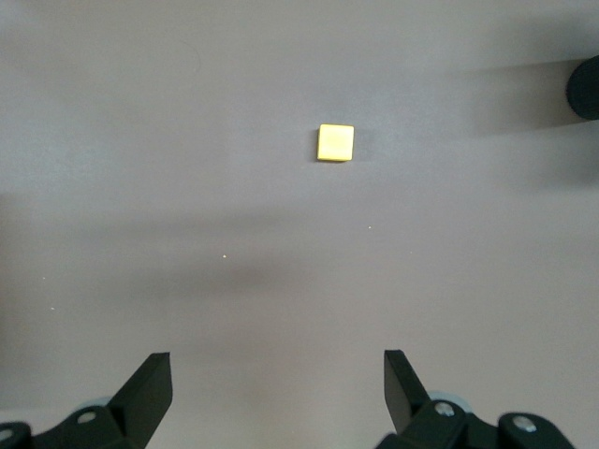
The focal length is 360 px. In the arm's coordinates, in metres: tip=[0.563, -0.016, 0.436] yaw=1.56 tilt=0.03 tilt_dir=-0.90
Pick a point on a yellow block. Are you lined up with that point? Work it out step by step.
Yellow block: pixel (335, 137)
Where the gripper would land: (299, 226)
Error right in the picture ≈ 0.056 m
Error up in the picture ≈ 0.137 m
Picture right, in the arm's axes = (cos(yaw), sin(yaw)) = (cos(1.56), sin(1.56)) = (0.011, 1.000)
Picture up, in the arm's axes = (-sin(yaw), cos(yaw)) = (-1.000, 0.011)
Move = error right × picture right + error up × picture up = 0.056 × (0.011, 1.000) + 0.137 × (-1.000, 0.011) = (-0.136, 0.058) m
Goal = tip + move = (0.563, -0.016) + (-0.136, 0.058) = (0.427, 0.042) m
Length of the move = √((-0.136)² + 0.058²) = 0.148 m
Lined up (within 0.02 m)? 0.148 ≥ 0.02, so no
